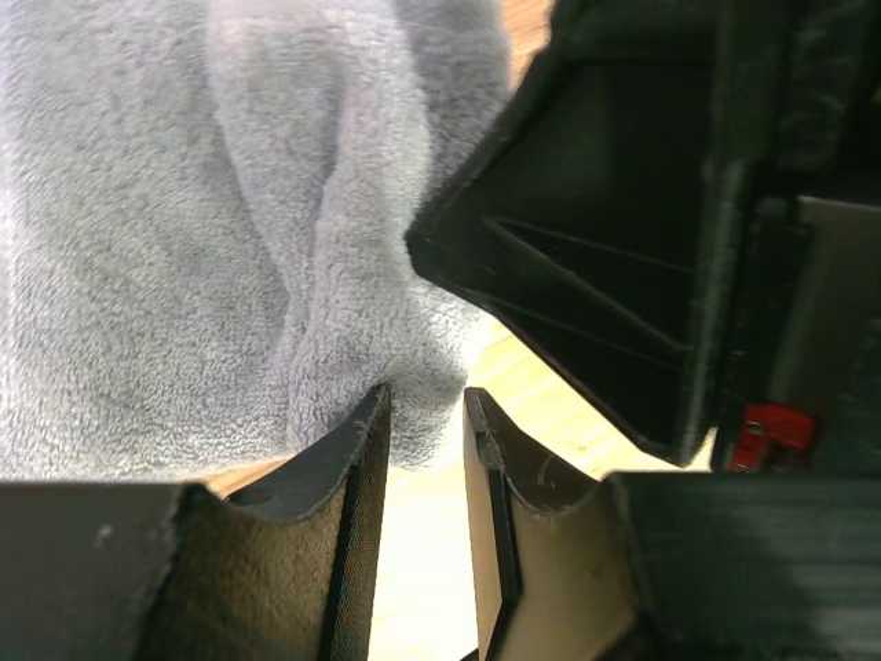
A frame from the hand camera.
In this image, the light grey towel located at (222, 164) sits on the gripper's left.
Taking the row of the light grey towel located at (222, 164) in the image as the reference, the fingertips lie below it.
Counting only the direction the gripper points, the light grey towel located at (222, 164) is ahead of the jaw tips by 0.04 meters.
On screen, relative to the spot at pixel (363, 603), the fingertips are higher.
